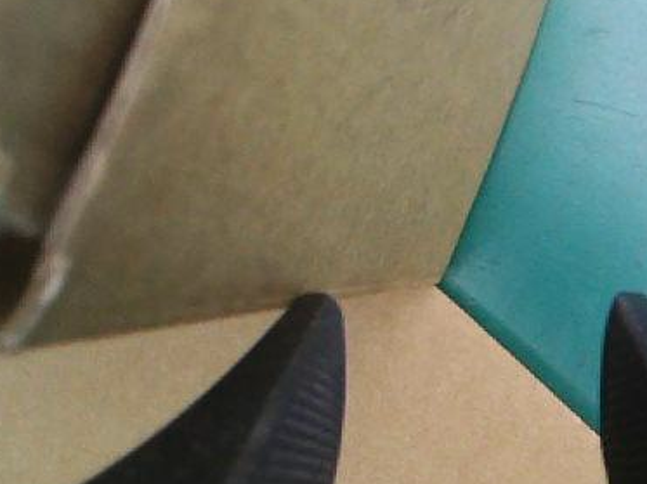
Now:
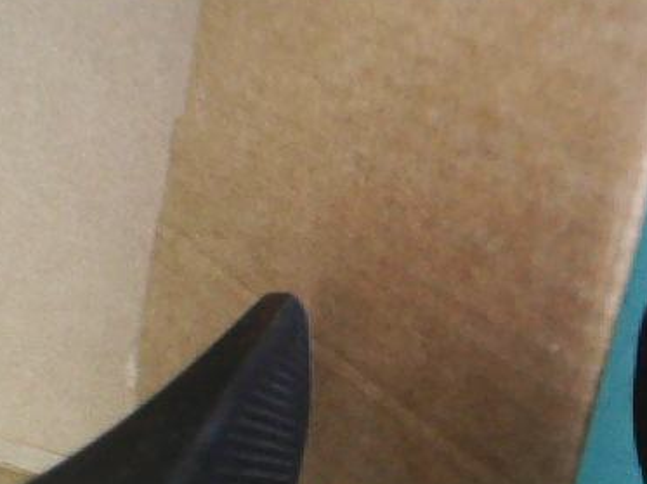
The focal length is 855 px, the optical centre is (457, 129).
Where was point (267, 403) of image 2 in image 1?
on the gripper
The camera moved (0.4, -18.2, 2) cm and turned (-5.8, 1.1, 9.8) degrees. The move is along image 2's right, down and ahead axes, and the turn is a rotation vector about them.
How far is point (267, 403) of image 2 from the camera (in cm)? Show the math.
Same point in image 1: it moves with the camera, so can't triangulate
Depth ≈ 10.0 cm
